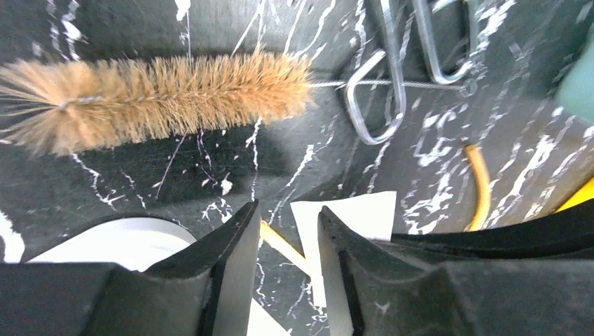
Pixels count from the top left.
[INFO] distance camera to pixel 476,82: 6.9 in
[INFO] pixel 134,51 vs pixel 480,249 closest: pixel 134,51
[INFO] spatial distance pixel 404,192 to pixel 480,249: 2.8 in
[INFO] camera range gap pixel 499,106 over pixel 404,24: 2.3 in
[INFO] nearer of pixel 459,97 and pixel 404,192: pixel 459,97
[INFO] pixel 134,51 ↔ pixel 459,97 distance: 6.7 in
